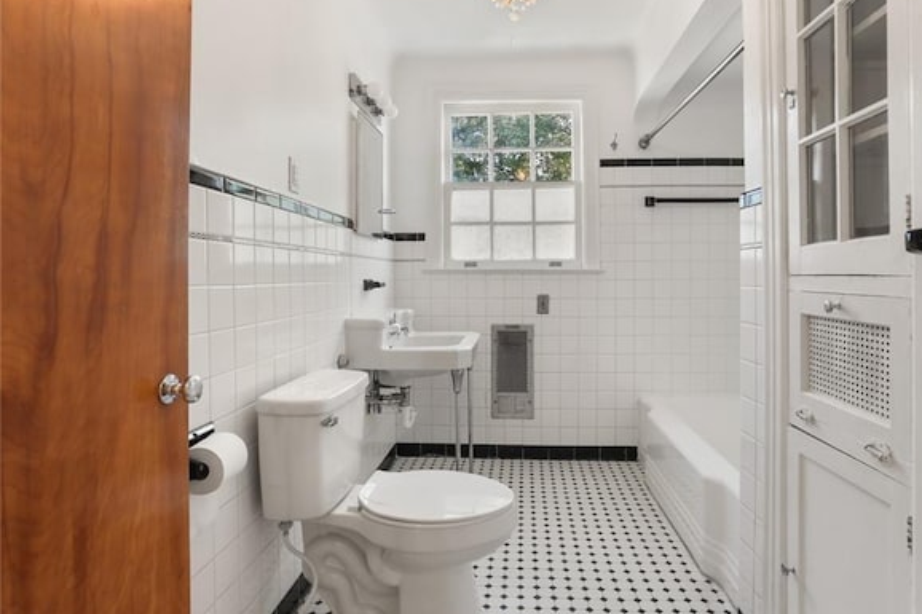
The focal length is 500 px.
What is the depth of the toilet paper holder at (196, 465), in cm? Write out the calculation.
Edge pixels: (202, 424), (195, 481)
Physical size ≈ 12.4 cm
Size in pixels = sqrt((202 - 195)^2 + (481 - 424)^2) = 57 px
Distance from the camera = focal length * physical size / size in pixels = 500 * 12.4 / 57 = 108.8 cm
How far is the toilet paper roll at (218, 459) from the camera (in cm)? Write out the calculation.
Edge pixels: (216, 431), (216, 491)
Physical size ≈ 12.9 cm
Size in pixels = 491 - 431 = 60 px
Distance from the camera = focal length * physical size / size in pixels = 500 * 12.9 / 60 = 107.5 cm
